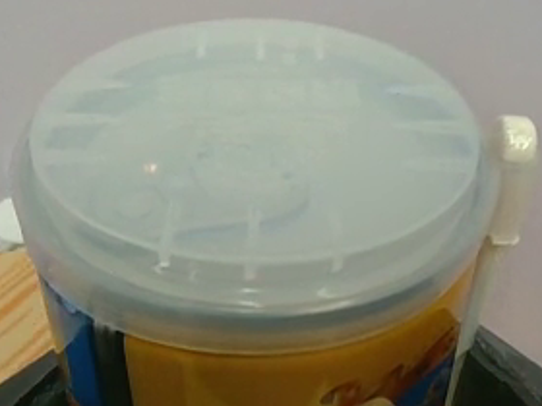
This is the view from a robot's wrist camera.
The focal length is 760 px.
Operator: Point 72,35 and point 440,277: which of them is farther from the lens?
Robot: point 72,35
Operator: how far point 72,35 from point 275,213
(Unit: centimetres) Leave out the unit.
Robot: 21.8
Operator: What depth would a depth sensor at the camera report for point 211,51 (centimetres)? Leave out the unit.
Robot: 11.0
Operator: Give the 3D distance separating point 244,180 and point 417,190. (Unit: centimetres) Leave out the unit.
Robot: 2.0
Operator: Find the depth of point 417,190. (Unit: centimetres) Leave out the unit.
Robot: 8.6
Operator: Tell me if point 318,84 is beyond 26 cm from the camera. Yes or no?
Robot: no
